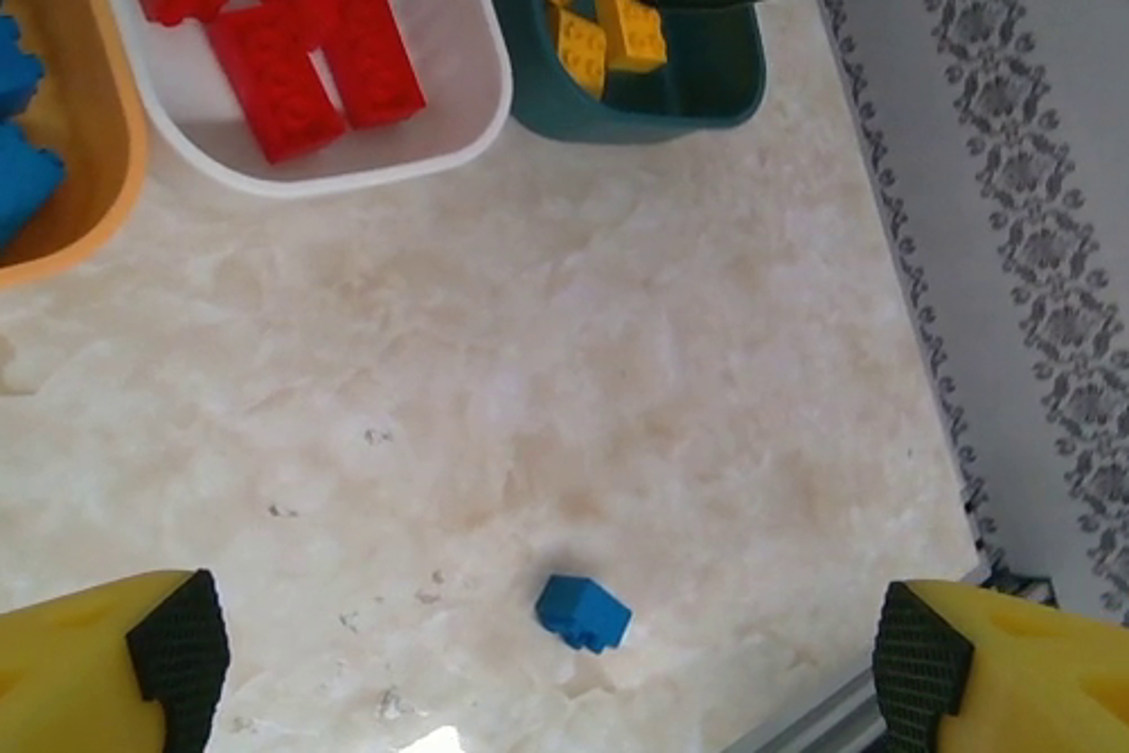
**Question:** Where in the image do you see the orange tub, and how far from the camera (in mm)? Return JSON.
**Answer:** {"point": [75, 64], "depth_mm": 322}

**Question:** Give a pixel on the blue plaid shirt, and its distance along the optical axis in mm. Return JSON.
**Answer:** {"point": null, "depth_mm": null}

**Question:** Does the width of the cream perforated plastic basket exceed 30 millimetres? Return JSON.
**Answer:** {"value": null}

